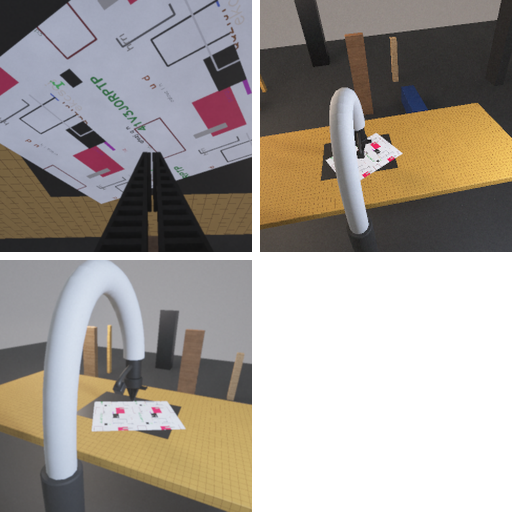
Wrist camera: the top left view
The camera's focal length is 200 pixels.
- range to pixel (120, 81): 0.156 metres.
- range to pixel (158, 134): 0.195 metres.
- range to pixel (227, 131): 0.184 metres.
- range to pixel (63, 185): 0.277 metres.
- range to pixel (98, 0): 0.117 metres.
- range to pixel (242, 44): 0.125 metres.
